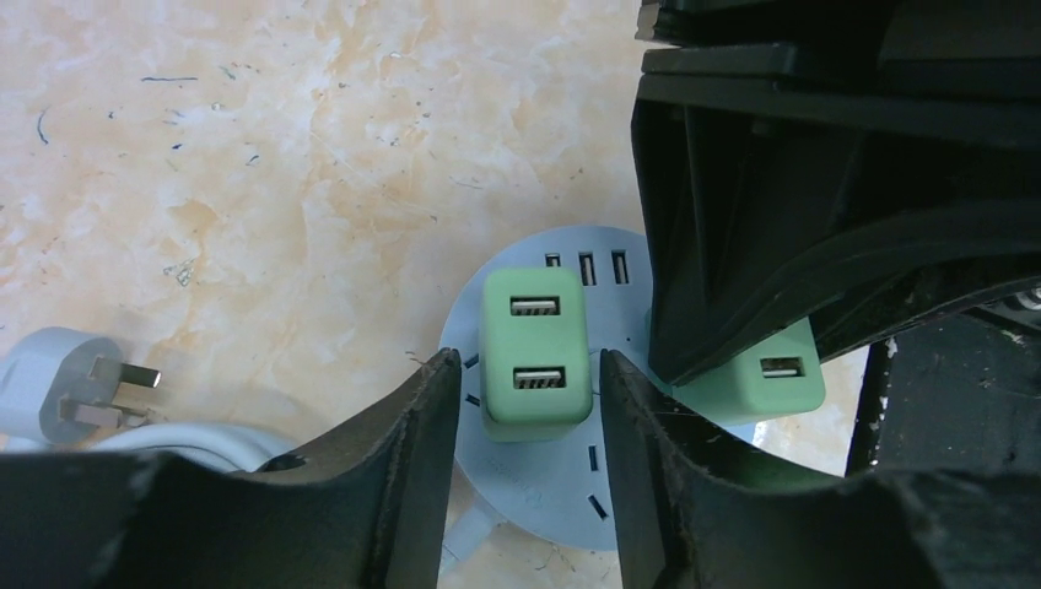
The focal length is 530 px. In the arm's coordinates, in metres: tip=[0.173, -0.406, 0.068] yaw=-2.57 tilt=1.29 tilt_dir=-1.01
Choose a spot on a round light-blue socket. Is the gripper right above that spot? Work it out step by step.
Round light-blue socket: at (577, 491)
Spot straight below the gripper: (529, 363)
Gap right in the picture ≈ 0.016 m
Gap up in the picture ≈ -0.032 m
Picture right, in the arm's axes = (cos(yaw), sin(yaw)) = (cos(-2.57), sin(-2.57)) = (-0.841, -0.541)
Picture up, in the arm's axes = (-sin(yaw), cos(yaw)) = (0.541, -0.841)
Move = gap right × picture right + gap up × picture up = 0.016 × (-0.841, -0.541) + (-0.032) × (0.541, -0.841) = (-0.031, 0.018) m
Target = tip + move = (0.173, -0.406) + (-0.031, 0.018) = (0.142, -0.388) m
Distance to move = √((-0.031)² + 0.018²) = 0.036 m
Lined up (within 0.02 m)? 0.036 ≥ 0.02, so no
